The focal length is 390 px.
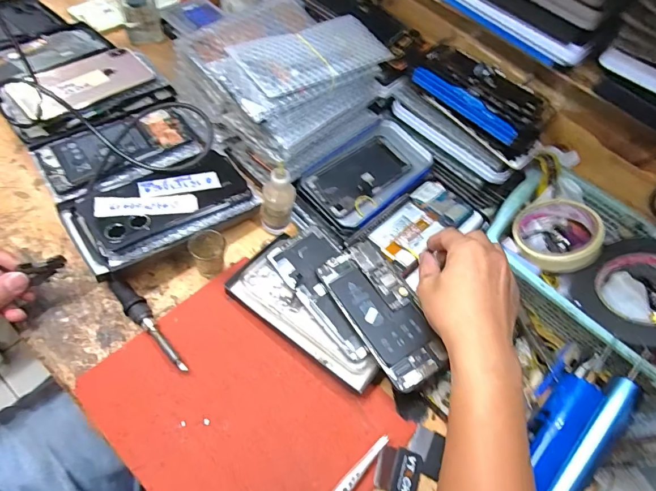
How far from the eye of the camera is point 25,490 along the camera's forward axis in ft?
1.27

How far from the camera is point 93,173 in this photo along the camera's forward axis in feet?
1.44

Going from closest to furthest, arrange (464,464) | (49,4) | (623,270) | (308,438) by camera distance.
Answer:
(464,464)
(308,438)
(623,270)
(49,4)

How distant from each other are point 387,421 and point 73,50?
625 millimetres

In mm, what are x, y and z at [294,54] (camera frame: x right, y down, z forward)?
(-36, -207, 424)

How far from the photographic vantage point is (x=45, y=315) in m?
0.38

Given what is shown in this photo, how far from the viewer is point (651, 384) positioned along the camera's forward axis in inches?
14.76

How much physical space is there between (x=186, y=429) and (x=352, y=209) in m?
0.29

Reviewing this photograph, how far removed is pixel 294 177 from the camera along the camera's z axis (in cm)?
47.4

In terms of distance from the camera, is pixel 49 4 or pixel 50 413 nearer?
pixel 50 413

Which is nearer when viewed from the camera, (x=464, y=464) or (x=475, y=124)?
(x=464, y=464)

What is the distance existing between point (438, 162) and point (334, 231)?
180mm

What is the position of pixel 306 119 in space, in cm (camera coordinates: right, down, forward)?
(-2.3, -13.8, 43.0)

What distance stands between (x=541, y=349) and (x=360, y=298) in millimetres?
207

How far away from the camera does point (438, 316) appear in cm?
32.9

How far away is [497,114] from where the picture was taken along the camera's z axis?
0.46 meters

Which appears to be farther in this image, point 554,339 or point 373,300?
point 554,339

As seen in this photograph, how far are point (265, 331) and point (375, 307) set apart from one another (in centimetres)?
11.7

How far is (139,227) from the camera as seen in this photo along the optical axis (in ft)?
1.27

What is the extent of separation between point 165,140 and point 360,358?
0.34 metres

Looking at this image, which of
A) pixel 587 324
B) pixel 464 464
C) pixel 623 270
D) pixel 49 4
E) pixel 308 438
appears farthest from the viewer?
pixel 49 4

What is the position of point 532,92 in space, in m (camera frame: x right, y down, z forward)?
(0.248, -0.186, 0.477)

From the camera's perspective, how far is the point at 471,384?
293 millimetres
